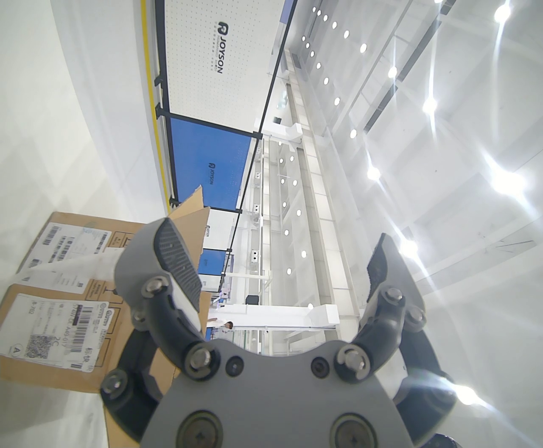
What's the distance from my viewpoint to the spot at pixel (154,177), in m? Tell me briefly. The depth of the spot at pixel (154,177) is 2.412 meters.
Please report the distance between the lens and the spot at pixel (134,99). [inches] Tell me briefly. The camera sees the spot at pixel (134,99) at a depth of 64.3 inches.
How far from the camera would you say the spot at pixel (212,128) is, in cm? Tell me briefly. The distance between the lens and the spot at pixel (212,128) is 232.8 centimeters.
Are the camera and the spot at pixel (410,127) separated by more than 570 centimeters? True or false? False
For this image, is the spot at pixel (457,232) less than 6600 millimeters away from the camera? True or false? True
